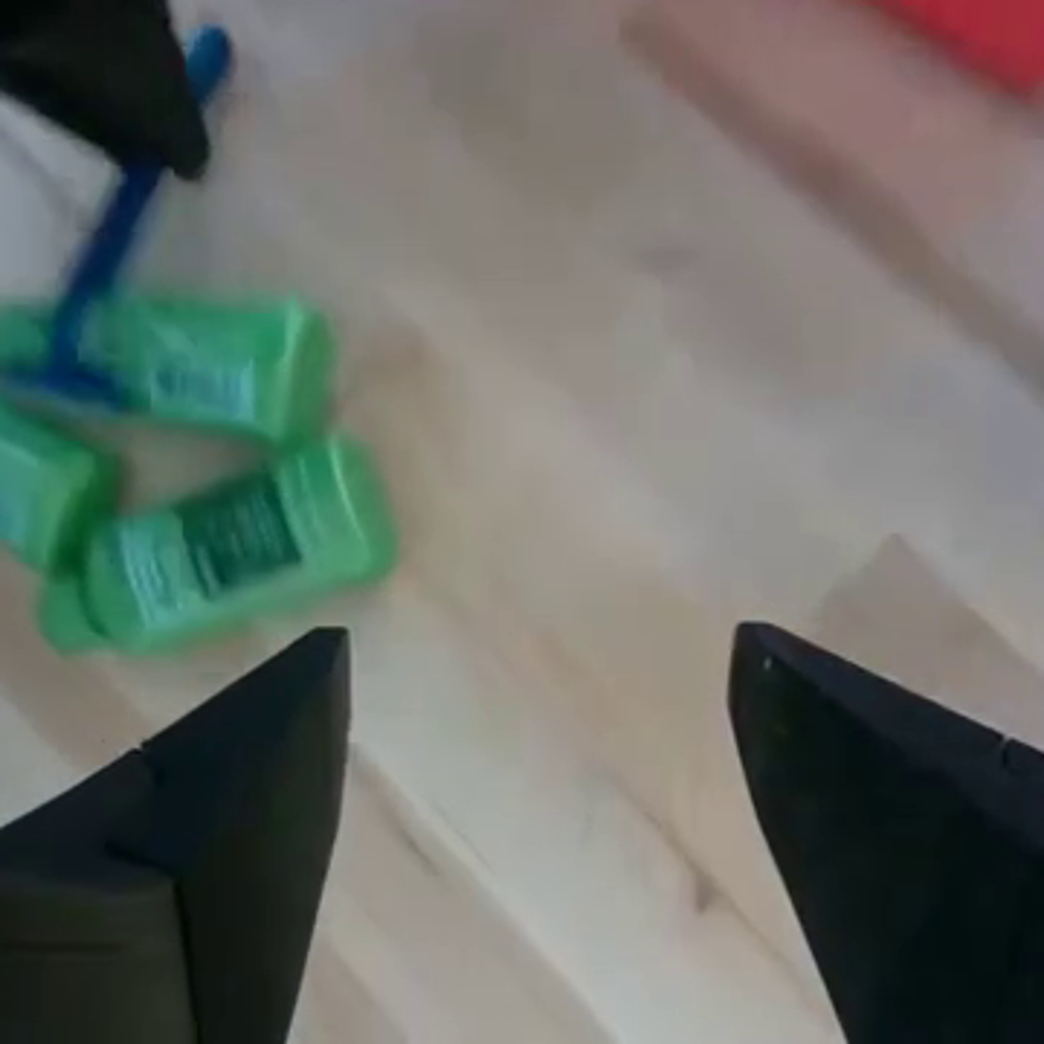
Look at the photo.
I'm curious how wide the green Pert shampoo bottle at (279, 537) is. 34 millimetres
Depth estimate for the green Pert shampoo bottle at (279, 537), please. 230 millimetres
